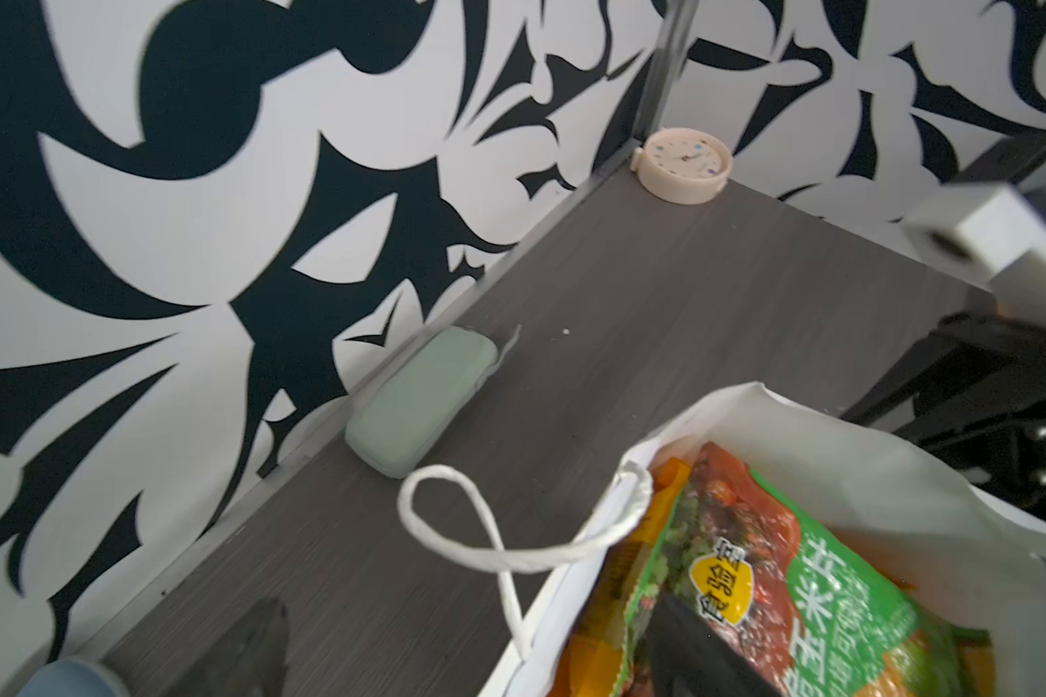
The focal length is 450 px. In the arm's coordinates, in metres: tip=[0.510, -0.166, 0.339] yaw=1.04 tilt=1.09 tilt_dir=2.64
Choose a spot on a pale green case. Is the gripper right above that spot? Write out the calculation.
Pale green case: at (396, 427)
Where the gripper would land: (484, 691)
Error right in the image ≈ -0.074 m
Error up in the image ≈ 0.194 m
Image right, in the arm's axes = (cos(yaw), sin(yaw)) = (cos(1.04), sin(1.04)) = (0.506, 0.862)
Image up, in the arm's axes = (-sin(yaw), cos(yaw)) = (-0.862, 0.506)
Move = error right × image right + error up × image up = -0.074 × (0.506, 0.862) + 0.194 × (-0.862, 0.506) = (-0.205, 0.034) m
New position = tip + move = (0.510, -0.166) + (-0.205, 0.034) = (0.305, -0.132) m
Length of the move = √((-0.205)² + 0.034²) = 0.208 m
Lined up (within 0.02 m)? 0.208 ≥ 0.02, so no
